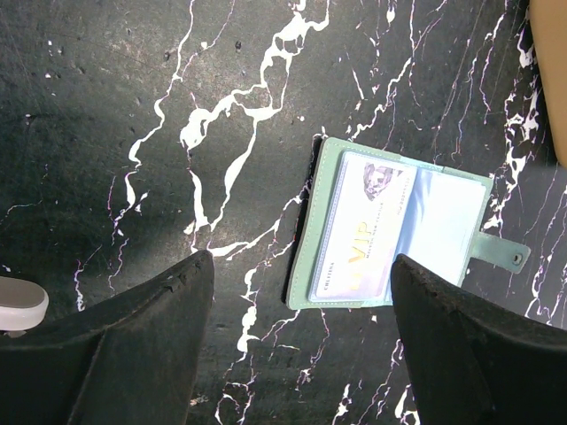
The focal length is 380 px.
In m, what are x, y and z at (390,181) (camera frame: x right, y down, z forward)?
(0.066, -0.019, 0.234)

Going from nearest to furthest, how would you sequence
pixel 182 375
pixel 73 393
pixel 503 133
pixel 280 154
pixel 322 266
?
pixel 73 393 < pixel 182 375 < pixel 280 154 < pixel 322 266 < pixel 503 133

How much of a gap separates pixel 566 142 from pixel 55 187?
35.3cm

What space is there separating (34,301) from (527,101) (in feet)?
1.127

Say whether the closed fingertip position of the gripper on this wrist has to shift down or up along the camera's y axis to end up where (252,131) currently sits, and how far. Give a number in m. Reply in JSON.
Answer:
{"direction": "up", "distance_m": 0.061}

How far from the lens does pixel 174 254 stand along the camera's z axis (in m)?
0.196

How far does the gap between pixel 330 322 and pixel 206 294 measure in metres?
0.132

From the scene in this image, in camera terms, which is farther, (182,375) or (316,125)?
(316,125)

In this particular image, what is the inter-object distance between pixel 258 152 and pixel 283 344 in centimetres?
12.1

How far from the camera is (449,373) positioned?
0.281ft

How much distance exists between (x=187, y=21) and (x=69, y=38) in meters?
0.048

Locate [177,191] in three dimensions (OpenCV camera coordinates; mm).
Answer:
(-51, -10, 189)

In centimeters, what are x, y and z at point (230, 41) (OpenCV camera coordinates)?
(-2.5, -8.1, 18.3)

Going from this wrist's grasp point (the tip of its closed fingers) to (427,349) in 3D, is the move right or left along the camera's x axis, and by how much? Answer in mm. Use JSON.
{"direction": "right", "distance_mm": 33}

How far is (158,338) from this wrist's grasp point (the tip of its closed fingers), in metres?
0.066

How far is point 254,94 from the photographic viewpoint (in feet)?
0.638

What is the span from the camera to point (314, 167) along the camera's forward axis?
0.220 metres

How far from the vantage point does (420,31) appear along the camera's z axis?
0.752 feet

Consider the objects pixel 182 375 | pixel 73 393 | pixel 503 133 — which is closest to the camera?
pixel 73 393

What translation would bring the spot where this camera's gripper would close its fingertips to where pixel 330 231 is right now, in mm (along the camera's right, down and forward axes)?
(21, -8, 75)

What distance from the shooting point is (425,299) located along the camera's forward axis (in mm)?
103

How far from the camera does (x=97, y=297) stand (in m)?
0.185

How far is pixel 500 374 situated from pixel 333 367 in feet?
0.708

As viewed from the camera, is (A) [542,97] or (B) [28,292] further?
(A) [542,97]

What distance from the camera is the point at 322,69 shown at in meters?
0.207

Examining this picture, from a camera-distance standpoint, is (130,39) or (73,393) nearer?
(73,393)

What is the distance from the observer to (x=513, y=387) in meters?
0.059
